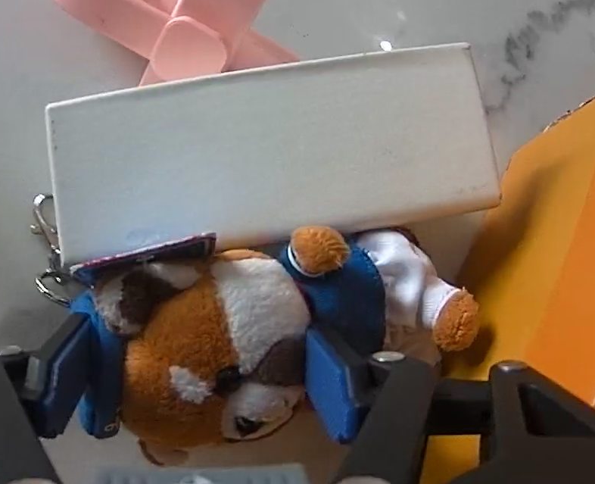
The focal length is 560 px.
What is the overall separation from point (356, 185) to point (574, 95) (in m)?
0.184

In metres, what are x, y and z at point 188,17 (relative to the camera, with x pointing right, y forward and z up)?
(-0.039, 0.195, 0.083)

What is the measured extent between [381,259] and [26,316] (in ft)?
0.437

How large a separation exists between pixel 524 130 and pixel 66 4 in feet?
0.741

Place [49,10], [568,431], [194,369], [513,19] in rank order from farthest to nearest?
[513,19]
[49,10]
[194,369]
[568,431]

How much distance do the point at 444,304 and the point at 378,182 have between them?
4.6 centimetres

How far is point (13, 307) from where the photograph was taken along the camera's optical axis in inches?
7.75

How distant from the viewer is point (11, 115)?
0.209 m

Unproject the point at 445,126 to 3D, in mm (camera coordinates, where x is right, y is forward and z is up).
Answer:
(53, 191, 39)

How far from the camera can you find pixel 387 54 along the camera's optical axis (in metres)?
0.191

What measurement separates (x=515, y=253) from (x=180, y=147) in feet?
0.428

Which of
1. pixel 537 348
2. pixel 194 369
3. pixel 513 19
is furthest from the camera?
pixel 513 19

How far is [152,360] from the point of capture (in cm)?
12.3

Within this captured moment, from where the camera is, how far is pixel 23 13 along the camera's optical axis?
220 millimetres

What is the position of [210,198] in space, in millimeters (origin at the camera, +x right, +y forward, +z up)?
(-28, 178, 14)

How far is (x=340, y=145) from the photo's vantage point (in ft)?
0.609

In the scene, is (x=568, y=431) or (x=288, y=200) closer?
(x=568, y=431)

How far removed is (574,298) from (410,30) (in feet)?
0.542

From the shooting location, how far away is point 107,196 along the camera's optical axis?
175mm

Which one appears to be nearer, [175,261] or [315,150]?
[175,261]

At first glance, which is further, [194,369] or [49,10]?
[49,10]

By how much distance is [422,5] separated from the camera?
0.270 m

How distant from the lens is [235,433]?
5.13 inches
